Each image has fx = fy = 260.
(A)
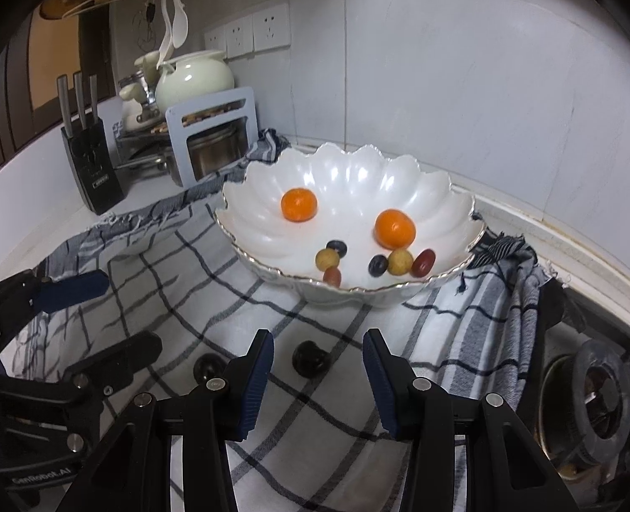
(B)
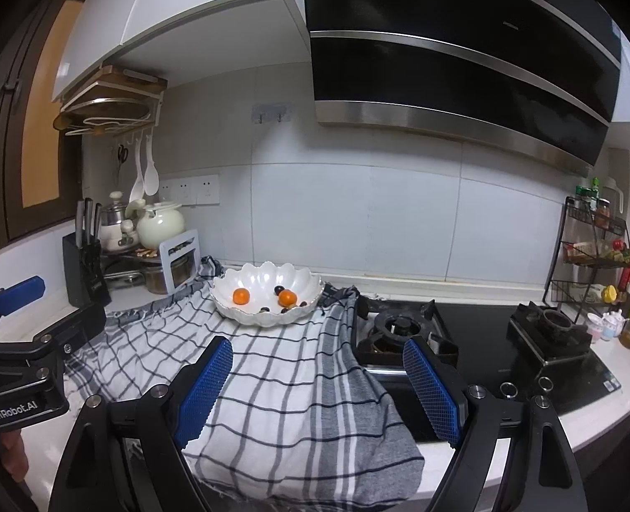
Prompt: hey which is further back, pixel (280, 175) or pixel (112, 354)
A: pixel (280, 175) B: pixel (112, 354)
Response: A

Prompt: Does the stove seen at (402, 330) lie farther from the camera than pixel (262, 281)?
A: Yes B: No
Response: B

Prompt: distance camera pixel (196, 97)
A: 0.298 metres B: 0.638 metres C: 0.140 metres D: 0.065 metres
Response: B

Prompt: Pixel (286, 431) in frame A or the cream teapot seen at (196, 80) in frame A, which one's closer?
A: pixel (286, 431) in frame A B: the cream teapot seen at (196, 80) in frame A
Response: A

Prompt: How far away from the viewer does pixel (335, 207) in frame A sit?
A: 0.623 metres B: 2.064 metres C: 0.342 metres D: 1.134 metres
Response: C

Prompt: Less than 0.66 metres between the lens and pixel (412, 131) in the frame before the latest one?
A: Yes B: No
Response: A

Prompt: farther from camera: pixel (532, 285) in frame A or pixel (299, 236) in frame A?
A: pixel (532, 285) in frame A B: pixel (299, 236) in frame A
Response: B

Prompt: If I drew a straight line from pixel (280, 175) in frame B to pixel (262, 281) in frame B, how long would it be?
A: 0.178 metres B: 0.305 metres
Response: B

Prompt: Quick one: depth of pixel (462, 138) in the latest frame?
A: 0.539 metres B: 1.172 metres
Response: A

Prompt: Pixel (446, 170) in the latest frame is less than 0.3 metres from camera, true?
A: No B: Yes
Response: A

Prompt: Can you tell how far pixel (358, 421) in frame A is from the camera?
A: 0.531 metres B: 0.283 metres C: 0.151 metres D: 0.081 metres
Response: C

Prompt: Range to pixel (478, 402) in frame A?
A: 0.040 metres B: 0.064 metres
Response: B

